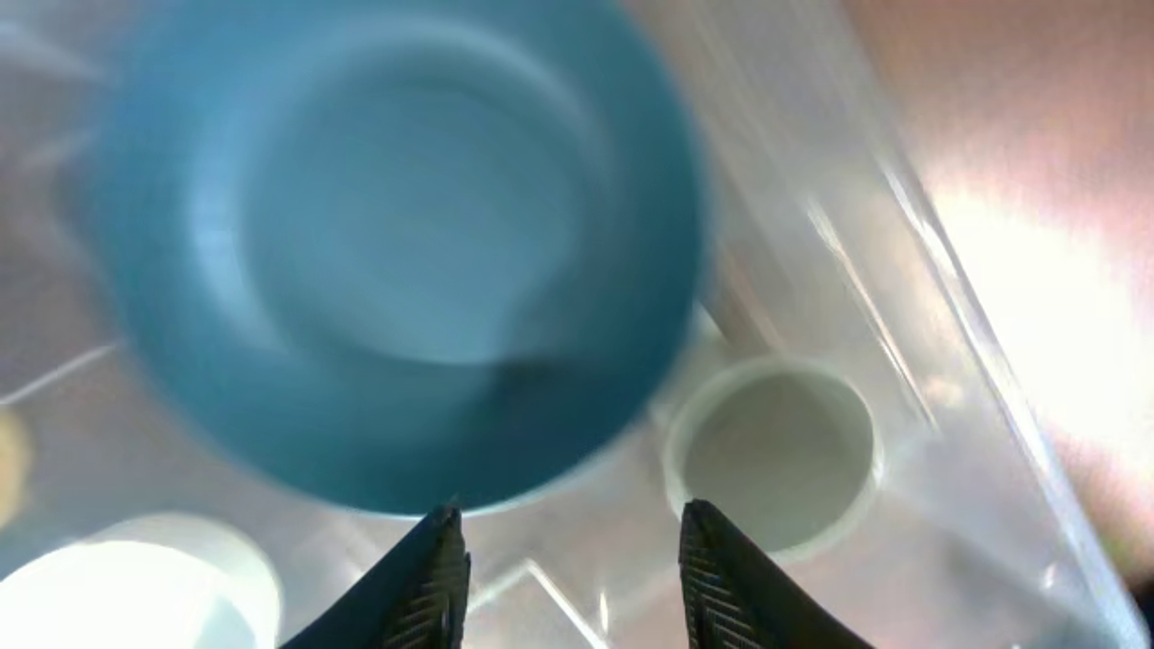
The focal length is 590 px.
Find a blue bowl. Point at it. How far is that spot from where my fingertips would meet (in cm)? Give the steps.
Where the fingertips would meet: pixel (573, 533), depth ≈ 9.5 cm
Blue bowl: pixel (393, 191), depth ≈ 23.8 cm
Forward = object depth - fingertip depth = 23.8 - 9.5 = 14.3 cm
Right of the fingertips ≈ -7.5 cm
Down from the fingertips ≈ -8.8 cm
Straight-line distance = √(forward² + right² + down²) = √(14.3² + (-7.5)² + (-8.8)²) = 18.4 cm
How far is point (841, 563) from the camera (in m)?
0.33
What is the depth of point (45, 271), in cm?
25.4
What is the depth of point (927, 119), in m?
0.28
